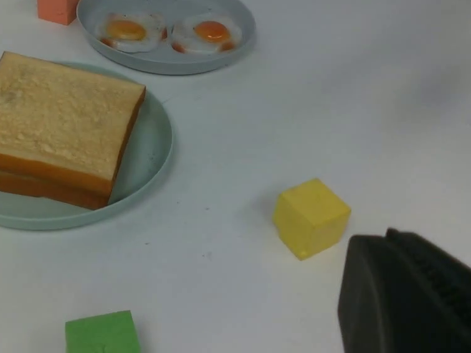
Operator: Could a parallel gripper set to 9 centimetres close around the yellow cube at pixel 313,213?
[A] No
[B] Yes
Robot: [B]
